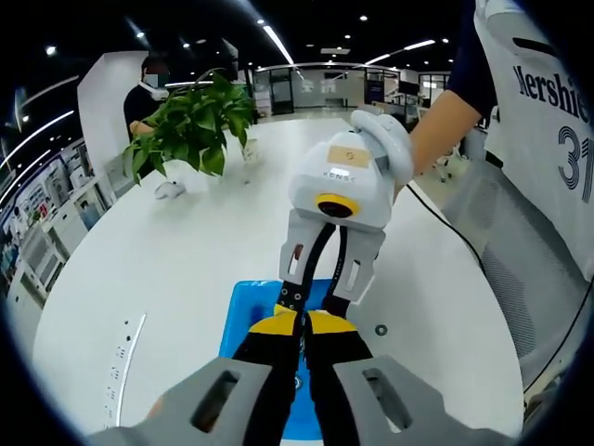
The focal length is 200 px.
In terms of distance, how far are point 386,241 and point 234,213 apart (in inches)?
12.66

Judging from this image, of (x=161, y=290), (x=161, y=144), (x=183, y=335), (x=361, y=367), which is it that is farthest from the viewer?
(x=161, y=144)

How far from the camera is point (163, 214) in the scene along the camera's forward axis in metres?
0.45

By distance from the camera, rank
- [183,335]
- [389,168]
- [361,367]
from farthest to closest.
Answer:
[183,335] → [389,168] → [361,367]

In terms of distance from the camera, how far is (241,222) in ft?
1.29

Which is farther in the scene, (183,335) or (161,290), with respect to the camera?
(161,290)

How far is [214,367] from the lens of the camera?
47mm

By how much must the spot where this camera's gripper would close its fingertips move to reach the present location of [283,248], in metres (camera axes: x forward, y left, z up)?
(0.056, 0.018, 0.037)

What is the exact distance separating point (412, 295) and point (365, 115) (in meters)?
0.24

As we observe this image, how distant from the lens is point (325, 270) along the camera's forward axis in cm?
28.1

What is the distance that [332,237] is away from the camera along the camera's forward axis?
0.34 meters

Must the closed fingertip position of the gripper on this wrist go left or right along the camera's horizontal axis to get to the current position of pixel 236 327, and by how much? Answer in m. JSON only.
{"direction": "left", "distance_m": 0.073}

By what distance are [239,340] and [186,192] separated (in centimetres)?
51.7

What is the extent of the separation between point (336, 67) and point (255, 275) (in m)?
6.73

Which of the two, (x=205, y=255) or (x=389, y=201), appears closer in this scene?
(x=389, y=201)

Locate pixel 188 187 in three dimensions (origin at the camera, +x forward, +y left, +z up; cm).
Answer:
(57.2, 37.4, 12.2)

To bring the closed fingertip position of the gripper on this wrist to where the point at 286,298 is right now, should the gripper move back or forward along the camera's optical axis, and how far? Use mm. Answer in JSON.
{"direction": "forward", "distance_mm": 42}

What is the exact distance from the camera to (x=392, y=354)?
0.556 feet

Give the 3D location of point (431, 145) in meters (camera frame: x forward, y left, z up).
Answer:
(0.195, -0.167, 0.100)

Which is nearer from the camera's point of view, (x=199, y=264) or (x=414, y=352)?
(x=414, y=352)

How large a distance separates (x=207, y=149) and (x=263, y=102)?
250.65 inches

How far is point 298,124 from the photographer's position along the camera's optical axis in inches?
51.16

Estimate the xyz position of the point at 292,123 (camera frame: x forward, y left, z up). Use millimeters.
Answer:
(1343, 58, 760)

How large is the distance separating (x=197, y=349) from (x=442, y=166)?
10.697 feet

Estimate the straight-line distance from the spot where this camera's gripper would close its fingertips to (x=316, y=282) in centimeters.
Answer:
9.4

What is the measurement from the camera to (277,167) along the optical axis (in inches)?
24.19

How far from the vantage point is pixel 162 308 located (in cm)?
22.9
